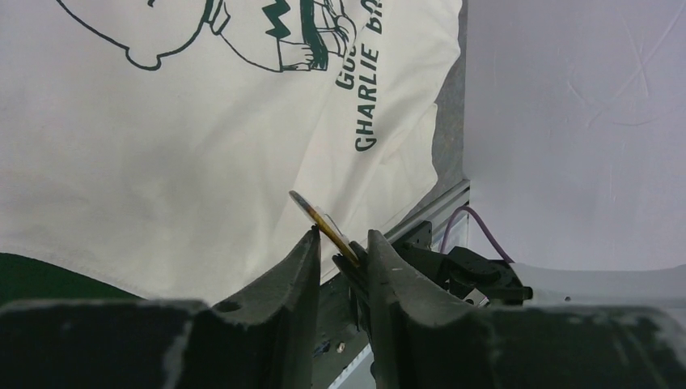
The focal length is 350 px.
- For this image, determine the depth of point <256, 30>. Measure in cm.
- The distance from the camera to point <256, 30> comes out to 23.3 centimeters.
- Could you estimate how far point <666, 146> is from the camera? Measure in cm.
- From the viewpoint of this photo, point <666, 146> is 50.4 centimeters away.
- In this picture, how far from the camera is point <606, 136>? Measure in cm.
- Point <606, 136> is at a depth of 54.0 centimeters.
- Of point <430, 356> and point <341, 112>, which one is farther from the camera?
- Checking point <341, 112> against point <430, 356>, the farther from the camera turns out to be point <341, 112>.
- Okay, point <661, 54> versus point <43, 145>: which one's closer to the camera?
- Between point <661, 54> and point <43, 145>, the lens is nearest to point <43, 145>.
